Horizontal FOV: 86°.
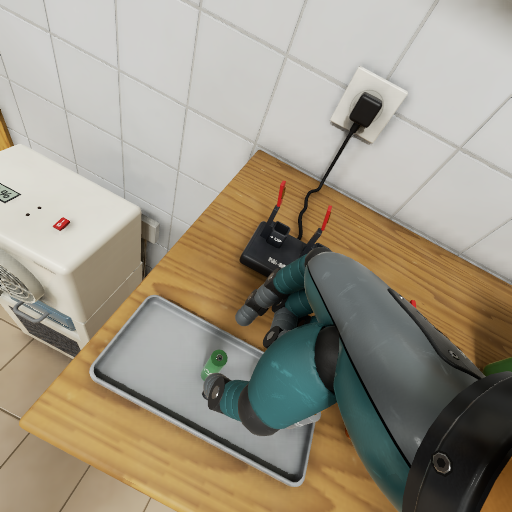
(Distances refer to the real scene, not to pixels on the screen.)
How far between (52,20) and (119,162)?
28.2cm

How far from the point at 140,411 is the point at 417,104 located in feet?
1.731

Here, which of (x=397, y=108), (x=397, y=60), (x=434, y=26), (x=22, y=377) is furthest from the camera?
(x=22, y=377)

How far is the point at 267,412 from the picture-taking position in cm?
10.5

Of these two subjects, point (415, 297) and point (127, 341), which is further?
point (415, 297)

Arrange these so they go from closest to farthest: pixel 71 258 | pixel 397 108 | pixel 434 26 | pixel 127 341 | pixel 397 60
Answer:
pixel 127 341, pixel 434 26, pixel 397 60, pixel 397 108, pixel 71 258

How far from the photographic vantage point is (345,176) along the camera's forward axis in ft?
1.716

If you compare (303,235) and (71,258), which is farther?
(71,258)

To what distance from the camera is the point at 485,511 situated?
1.76 inches

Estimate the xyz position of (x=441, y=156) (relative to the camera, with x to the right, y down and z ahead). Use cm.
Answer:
(30.4, -16.3, 44.5)

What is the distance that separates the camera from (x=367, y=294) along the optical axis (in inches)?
3.87

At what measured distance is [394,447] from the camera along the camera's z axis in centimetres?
6.3

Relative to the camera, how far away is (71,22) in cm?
51.4

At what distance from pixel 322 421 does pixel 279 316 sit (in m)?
0.166

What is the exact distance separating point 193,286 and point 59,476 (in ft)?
2.972

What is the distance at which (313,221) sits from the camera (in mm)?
459

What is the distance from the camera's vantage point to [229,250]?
0.361m

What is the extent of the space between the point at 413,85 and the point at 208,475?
1.751 ft

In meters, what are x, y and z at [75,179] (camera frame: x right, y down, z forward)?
(-0.400, -0.170, 0.603)

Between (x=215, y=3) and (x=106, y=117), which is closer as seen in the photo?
(x=215, y=3)

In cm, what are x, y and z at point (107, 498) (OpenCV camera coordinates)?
(-42.9, 70.0, 78.5)

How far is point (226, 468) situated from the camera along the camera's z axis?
22.1 cm

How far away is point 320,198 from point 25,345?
3.596ft
